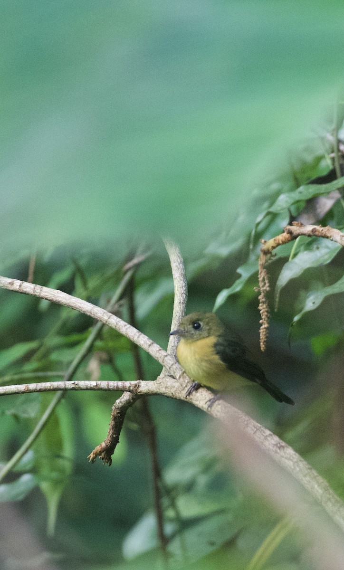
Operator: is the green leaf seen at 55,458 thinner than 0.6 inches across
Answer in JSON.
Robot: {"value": false}
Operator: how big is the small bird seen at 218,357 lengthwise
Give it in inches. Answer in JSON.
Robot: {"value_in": 3.9}
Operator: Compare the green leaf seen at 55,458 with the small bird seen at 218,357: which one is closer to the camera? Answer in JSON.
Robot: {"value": "small bird"}
